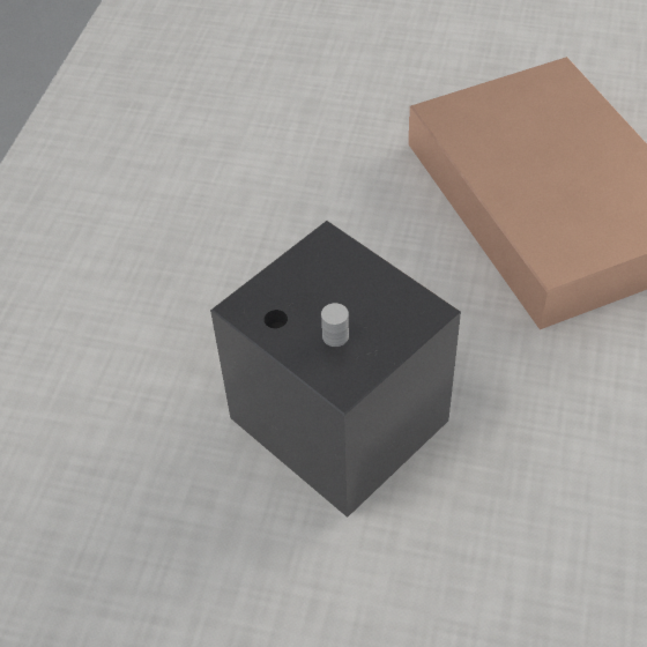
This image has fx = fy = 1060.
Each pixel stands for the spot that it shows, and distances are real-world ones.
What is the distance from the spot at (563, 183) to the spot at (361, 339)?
15.1cm
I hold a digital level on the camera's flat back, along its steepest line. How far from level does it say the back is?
38°
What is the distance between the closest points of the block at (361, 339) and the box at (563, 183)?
5.9cm
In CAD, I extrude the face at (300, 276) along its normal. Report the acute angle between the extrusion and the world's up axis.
0°
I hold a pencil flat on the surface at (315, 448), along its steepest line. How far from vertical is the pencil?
0°
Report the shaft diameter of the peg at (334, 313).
0.9cm
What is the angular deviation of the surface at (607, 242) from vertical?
90°
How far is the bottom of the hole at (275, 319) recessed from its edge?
0.7cm
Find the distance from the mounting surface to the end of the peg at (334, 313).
1.2cm
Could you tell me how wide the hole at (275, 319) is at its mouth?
0.8cm
